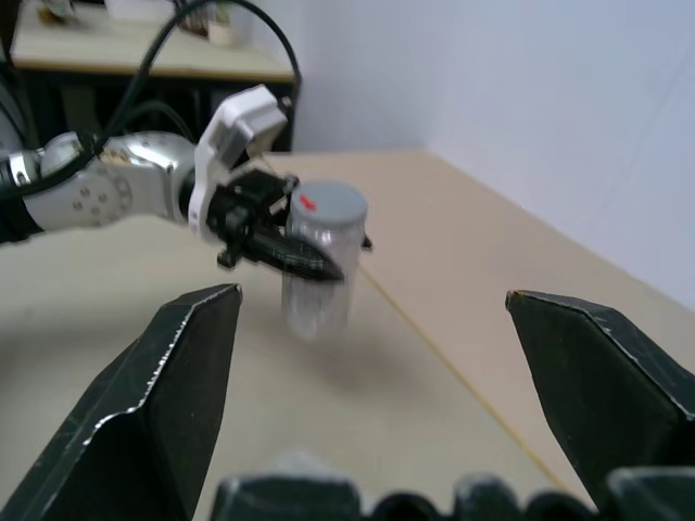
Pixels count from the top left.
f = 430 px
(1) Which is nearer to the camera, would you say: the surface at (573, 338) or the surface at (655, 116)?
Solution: the surface at (573, 338)
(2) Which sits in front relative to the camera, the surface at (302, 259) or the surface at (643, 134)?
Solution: the surface at (302, 259)
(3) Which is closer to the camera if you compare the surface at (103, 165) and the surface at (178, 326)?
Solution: the surface at (178, 326)
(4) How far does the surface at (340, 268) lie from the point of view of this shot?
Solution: 0.286 m
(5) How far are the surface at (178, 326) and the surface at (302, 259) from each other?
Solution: 0.199 m
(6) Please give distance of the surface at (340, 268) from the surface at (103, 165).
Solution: 0.181 m
